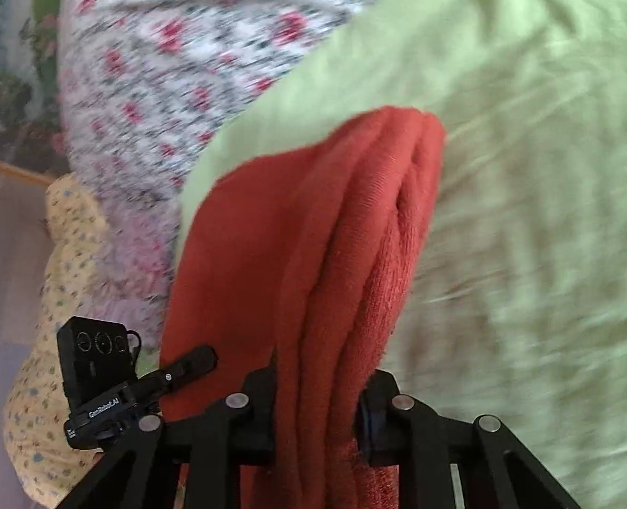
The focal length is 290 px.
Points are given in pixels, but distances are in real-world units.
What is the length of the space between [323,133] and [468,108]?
147mm

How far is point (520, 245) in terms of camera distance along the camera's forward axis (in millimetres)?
116

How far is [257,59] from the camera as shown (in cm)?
29.2

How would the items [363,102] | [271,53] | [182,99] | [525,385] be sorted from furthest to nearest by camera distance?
[182,99] > [271,53] > [363,102] > [525,385]

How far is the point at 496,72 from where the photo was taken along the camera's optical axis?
13.1cm

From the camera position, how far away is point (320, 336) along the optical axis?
82 millimetres

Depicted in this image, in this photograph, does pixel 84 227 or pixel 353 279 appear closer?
pixel 353 279

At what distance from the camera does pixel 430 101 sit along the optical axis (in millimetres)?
179

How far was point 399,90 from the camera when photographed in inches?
7.95

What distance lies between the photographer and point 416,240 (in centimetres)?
9.2

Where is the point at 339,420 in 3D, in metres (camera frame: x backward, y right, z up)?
(-0.074, 0.007, -0.048)

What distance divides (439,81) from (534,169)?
0.343 feet

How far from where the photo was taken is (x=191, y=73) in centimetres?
30.5

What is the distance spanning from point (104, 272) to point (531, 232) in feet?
2.710

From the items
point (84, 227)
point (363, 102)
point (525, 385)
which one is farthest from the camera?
point (84, 227)

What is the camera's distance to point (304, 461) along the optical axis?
70 mm

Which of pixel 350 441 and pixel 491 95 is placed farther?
pixel 491 95

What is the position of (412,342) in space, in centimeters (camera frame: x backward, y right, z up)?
(-16.1, 5.9, -5.2)

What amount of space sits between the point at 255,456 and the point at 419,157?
4.59 inches

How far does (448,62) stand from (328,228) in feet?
0.590

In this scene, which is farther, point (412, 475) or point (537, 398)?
point (537, 398)

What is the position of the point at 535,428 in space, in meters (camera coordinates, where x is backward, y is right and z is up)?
(-0.082, 0.099, -0.076)

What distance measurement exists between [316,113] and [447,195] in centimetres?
17.6
